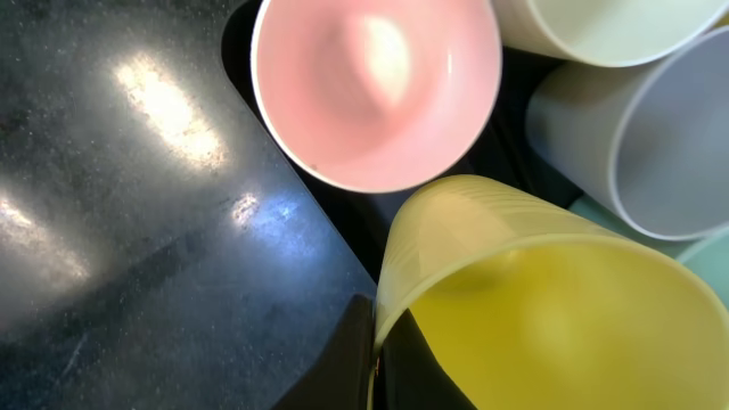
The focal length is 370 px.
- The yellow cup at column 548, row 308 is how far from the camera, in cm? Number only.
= 12.5
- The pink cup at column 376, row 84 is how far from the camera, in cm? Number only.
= 18.1
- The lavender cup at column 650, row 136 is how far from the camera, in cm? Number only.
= 17.2
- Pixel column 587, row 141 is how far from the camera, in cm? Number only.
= 14.6
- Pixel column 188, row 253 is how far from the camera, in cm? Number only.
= 21.5
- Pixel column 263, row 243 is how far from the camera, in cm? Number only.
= 21.8
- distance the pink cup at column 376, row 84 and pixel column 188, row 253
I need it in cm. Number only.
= 14.3
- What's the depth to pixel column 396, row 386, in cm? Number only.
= 6.0
